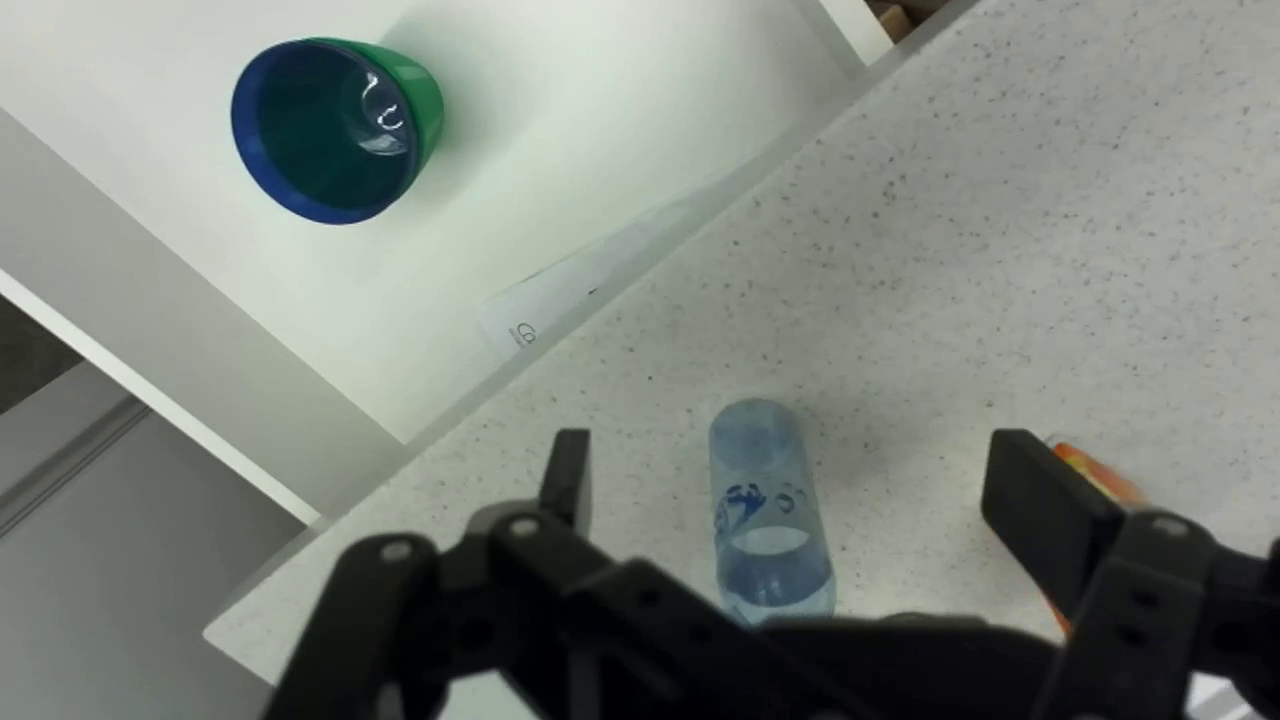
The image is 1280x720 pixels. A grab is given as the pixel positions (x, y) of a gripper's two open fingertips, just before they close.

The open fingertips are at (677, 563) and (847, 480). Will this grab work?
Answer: Yes

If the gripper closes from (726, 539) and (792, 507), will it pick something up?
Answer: No

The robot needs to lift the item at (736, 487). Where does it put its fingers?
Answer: [[692, 528], [845, 514]]

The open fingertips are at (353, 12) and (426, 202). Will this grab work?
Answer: Yes

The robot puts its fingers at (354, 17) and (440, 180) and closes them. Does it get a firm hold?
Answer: Yes

